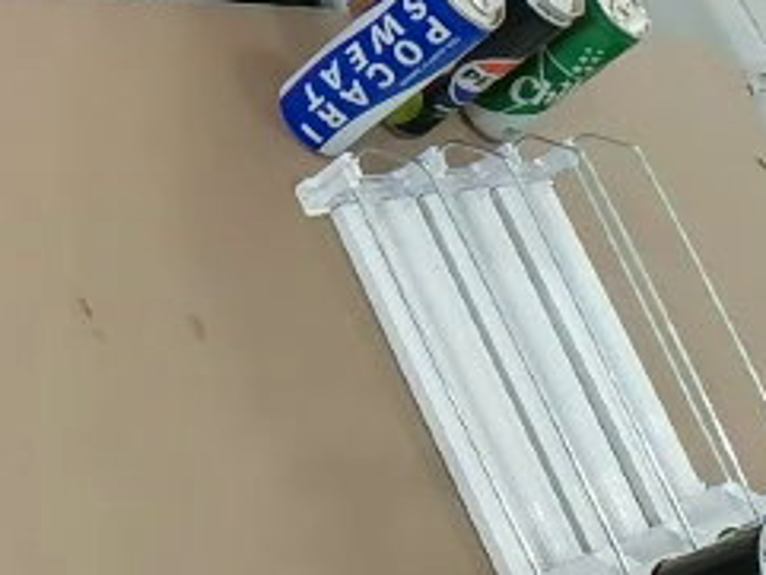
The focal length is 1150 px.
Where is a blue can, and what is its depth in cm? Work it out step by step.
Position in the image: (446, 4)
Edge pixels: (358, 16), (421, 88)
Span in pixels = √((421 - 358)² + (88 - 16)²) = 96 px
Real span ≈ 5.0 cm
Depth = focal length · real span / span in pixels = 1150 · 5.0 / 96 = 59.9 cm
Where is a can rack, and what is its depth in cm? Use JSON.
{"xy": [580, 484], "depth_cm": 66.1}
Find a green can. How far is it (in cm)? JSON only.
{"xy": [608, 30], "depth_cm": 68.0}
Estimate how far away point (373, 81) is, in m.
0.58
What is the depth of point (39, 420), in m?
0.44
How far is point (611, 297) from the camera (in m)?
0.80
